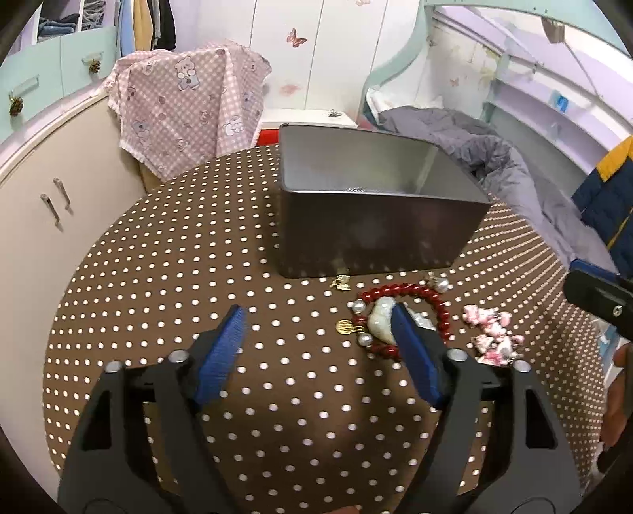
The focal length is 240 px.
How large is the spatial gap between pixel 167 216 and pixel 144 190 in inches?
39.73

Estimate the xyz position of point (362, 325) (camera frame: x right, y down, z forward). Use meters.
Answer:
(0.026, 0.048, 0.139)

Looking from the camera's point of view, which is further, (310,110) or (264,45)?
(310,110)

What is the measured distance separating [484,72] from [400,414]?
229.9cm

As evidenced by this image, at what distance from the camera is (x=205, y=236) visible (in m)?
0.17

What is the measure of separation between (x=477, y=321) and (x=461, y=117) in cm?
161.2

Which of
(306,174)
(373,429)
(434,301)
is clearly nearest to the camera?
(373,429)

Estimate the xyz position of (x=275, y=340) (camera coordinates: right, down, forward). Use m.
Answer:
(-0.024, 0.053, 0.127)

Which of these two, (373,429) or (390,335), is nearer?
(373,429)

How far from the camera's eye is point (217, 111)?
71.0 cm

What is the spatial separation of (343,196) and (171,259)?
0.13m

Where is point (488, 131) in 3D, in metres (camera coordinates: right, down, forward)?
(1.100, -0.730, 1.171)

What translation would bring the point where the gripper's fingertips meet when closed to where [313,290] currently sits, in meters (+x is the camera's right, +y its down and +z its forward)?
(-0.002, -0.006, 0.023)

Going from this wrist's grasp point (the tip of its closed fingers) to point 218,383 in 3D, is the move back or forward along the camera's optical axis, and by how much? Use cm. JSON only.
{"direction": "back", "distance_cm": 5.8}

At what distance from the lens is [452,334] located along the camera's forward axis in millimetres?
139

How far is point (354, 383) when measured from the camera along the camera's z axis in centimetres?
11.5

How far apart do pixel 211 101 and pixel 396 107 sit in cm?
107.4

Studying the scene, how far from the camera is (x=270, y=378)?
0.11 m

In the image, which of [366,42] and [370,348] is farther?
[366,42]

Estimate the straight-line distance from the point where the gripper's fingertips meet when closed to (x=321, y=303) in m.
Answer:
0.02

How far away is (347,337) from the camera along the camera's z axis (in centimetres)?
13.4

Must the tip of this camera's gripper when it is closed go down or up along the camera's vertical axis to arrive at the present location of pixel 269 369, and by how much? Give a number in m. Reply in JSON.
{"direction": "down", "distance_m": 0.031}

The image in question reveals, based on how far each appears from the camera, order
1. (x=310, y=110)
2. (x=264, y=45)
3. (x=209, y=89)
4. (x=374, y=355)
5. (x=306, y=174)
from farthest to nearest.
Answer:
(x=310, y=110), (x=264, y=45), (x=209, y=89), (x=306, y=174), (x=374, y=355)

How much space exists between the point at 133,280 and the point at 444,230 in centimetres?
21.6

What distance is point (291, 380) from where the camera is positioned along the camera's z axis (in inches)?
4.44

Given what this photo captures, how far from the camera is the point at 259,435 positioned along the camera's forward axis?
0.291 ft

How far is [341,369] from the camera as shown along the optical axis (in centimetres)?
11.9
